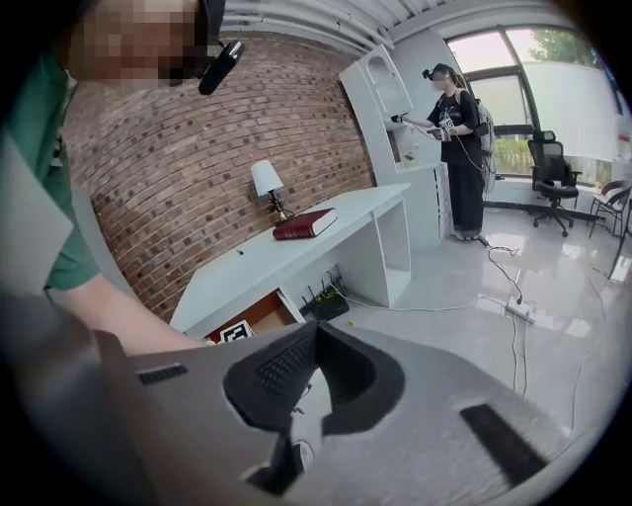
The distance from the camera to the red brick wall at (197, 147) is 61.3 cm.
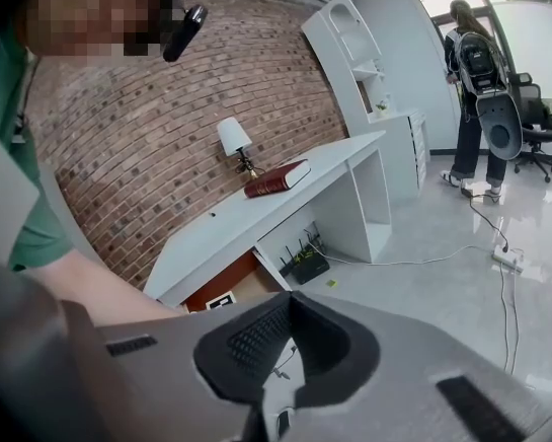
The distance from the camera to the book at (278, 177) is 44.5 cm.
